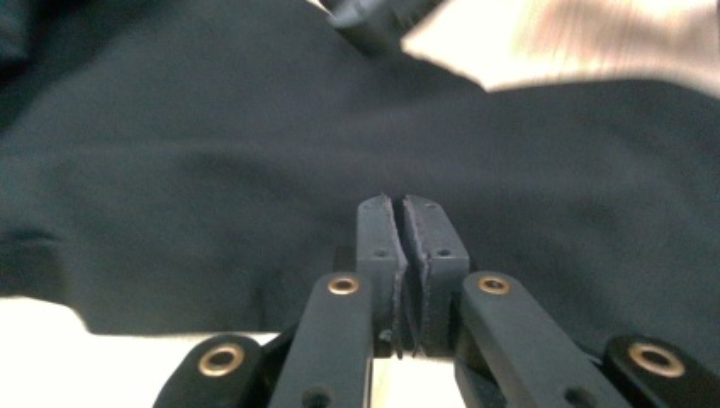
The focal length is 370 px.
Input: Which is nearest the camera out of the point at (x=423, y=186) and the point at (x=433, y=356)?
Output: the point at (x=433, y=356)
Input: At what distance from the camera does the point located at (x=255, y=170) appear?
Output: 127 millimeters
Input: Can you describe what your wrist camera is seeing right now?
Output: A large piece of dark fabric is spread across a pale, wood-like surface. My two gripper fingers reach in from the bottom, with their tips close together over the fabric. Part of another dark object is visible at the top edge.
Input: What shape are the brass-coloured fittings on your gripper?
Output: Round, like rings
